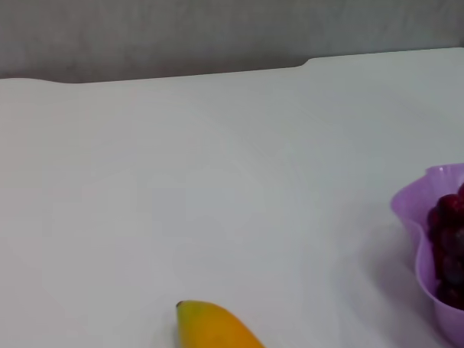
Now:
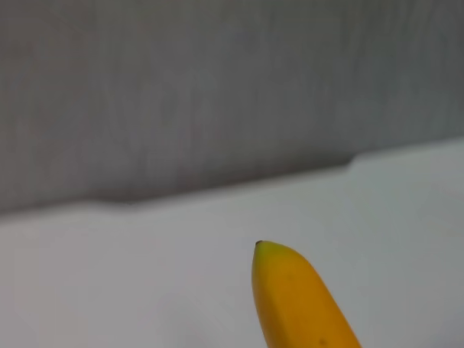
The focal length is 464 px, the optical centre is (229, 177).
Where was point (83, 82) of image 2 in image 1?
out of view
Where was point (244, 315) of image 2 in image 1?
[191, 179]
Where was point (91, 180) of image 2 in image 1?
[35, 45]
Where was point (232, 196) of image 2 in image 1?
[186, 80]
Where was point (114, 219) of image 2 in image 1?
[61, 90]
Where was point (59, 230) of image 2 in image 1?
[1, 97]
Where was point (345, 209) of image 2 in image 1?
[299, 98]
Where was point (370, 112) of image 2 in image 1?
[333, 3]
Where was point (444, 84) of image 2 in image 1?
out of view
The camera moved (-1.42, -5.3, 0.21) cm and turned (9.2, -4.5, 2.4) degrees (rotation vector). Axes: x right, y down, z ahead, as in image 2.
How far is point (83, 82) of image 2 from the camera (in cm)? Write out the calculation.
Match in image 1: out of view, so can't triangulate
Depth by eye ≈ 47.0 cm
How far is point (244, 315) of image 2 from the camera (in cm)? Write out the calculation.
Match in image 1: (191, 179)
Lens distortion: small
Corrected for the turn = (191, 179) rotated by (-9.2, 4.5, -2.4) degrees = (229, 255)
Parallax in y = 255 − 315 = -60 px
Pixels from centre = 255 − 177 = 78 px
Depth = (focal length × move down − pixels from centre × move ahead) / parallax = (464 × (-5.3) − 78 × 0.21) / (-60) = (-2459.2 − 16.38) / (-60) = -2475.58 / (-60) = 41.3 cm
